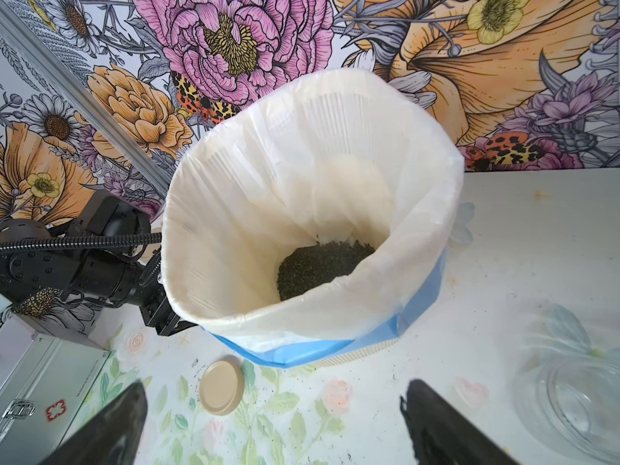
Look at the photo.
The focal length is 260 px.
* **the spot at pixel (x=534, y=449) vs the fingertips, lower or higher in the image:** lower
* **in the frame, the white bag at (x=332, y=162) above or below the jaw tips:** above
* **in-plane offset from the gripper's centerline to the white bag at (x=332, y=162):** 7.5 centimeters right and 2.1 centimeters up
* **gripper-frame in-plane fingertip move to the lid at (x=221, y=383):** 9.9 centimeters left and 32.8 centimeters down
